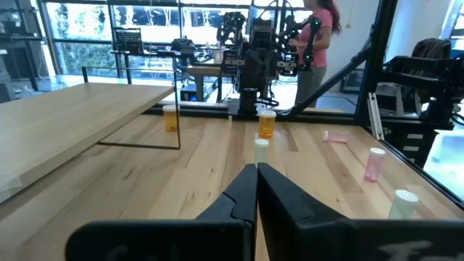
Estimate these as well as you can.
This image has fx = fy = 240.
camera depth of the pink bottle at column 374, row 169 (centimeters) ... 44.4
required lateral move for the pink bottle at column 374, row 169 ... right
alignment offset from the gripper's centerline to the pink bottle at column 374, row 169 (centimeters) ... right 25.5 and down 16.1
